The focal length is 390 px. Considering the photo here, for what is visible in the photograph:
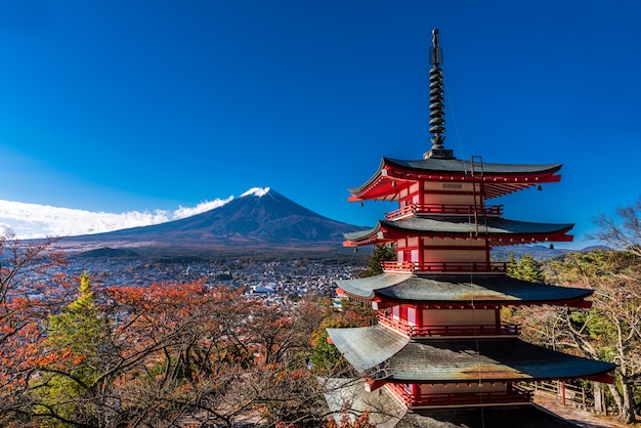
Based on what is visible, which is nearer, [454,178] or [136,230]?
[454,178]

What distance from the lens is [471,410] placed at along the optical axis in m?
8.97

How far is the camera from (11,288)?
10.1 metres

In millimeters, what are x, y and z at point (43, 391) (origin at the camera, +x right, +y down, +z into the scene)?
(-9658, 6194, 13453)

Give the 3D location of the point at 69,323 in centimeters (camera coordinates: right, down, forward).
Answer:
(-1016, 441, 1559)

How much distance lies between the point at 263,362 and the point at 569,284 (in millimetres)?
18072

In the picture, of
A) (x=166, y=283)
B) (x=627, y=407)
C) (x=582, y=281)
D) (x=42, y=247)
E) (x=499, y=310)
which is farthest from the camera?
(x=166, y=283)

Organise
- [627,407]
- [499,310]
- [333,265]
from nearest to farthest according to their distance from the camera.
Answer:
[499,310] → [627,407] → [333,265]

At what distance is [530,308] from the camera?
23.6 meters

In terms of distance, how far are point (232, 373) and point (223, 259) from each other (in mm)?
51629

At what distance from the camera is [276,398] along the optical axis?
897cm

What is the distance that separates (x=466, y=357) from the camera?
8.80 m

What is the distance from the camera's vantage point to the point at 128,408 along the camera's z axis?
364 inches

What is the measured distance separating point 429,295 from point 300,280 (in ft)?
165

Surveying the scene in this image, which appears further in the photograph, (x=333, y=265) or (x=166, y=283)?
(x=333, y=265)

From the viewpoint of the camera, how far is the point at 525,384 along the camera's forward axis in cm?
1930

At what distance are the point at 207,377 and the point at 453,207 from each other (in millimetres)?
16036

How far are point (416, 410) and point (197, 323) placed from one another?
7815 mm

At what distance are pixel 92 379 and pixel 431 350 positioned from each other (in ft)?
43.1

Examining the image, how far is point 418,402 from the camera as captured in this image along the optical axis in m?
8.88

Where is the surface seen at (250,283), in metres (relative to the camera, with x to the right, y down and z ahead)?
(-9.20, 9.06, 50.59)

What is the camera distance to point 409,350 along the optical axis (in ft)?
29.4

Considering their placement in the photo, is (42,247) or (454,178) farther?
(42,247)
